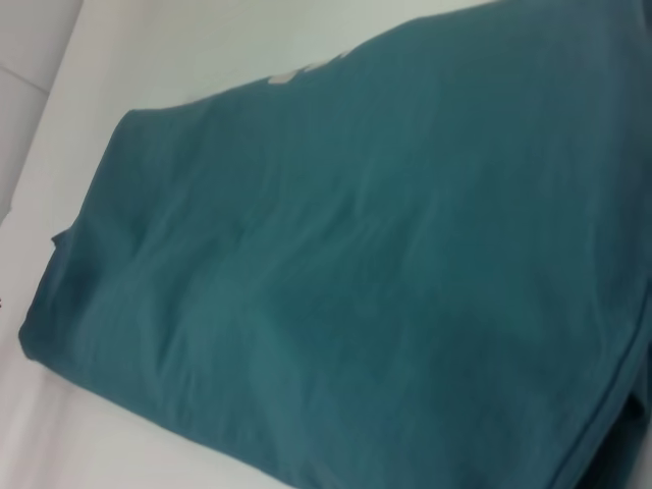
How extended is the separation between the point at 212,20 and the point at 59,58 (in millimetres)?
542

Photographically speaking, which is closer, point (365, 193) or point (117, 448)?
point (365, 193)

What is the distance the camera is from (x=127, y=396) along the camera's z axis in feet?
1.37

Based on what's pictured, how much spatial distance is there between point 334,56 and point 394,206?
0.15m

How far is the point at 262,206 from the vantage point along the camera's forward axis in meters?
0.39

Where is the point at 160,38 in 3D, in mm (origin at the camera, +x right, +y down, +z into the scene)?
(-187, -229, 681)

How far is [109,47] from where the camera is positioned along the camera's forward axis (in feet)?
2.70

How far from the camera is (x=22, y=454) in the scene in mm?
524

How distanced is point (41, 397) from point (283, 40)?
1.194ft

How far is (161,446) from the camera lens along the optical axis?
374 mm

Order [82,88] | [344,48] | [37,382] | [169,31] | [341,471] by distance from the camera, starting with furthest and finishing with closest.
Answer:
[82,88] → [169,31] → [37,382] → [344,48] → [341,471]

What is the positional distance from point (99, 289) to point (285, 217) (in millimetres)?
209

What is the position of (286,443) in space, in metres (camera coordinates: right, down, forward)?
(-0.021, 0.093, 0.294)

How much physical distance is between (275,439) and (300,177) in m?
0.15

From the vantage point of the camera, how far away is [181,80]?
23.05 inches

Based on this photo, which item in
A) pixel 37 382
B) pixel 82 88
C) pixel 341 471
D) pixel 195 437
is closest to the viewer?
pixel 341 471

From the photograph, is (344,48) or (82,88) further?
(82,88)

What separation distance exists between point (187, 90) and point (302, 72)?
0.18m

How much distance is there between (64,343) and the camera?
0.50m

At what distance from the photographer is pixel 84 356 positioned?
0.47 m

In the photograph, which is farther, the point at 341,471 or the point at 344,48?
the point at 344,48

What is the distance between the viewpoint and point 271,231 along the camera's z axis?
372 mm

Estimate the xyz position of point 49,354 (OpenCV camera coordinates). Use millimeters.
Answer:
(-231, 87, 509)
